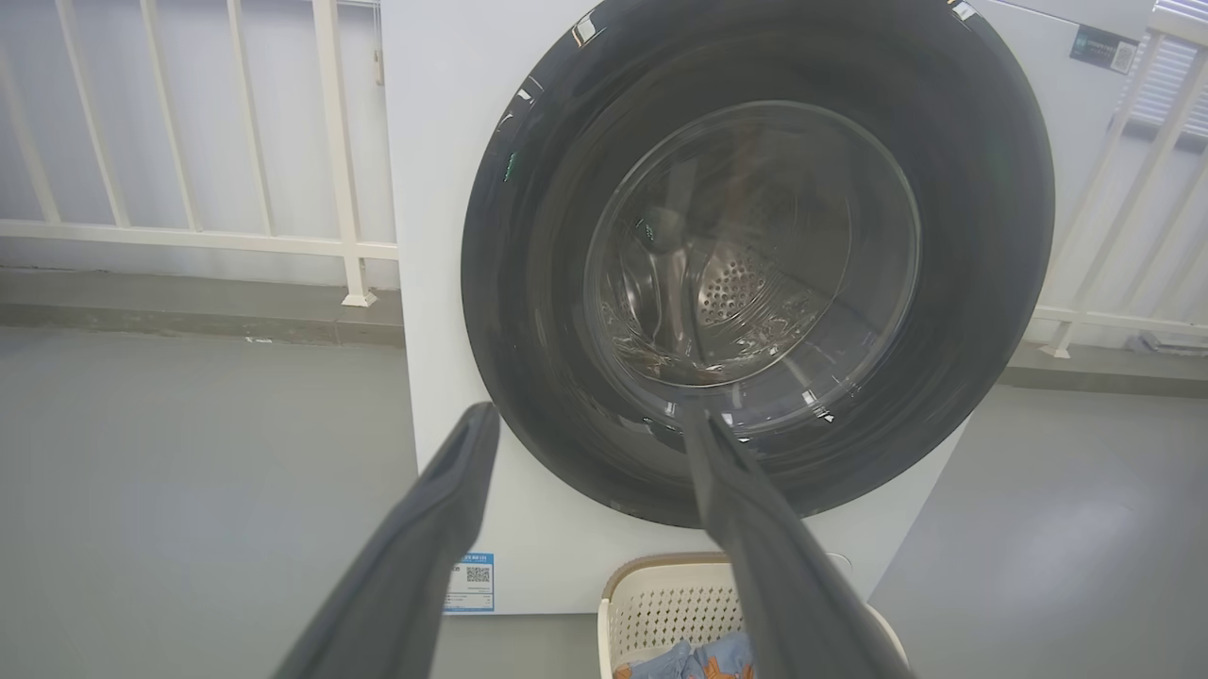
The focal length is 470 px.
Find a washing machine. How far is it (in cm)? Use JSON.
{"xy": [736, 191], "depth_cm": 38.1}
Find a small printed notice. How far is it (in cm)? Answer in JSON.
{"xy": [472, 578], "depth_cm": 50.3}
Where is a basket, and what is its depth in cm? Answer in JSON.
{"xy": [668, 602], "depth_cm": 52.1}
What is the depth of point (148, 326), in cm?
101.2
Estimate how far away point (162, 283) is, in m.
1.110
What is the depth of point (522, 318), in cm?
36.2
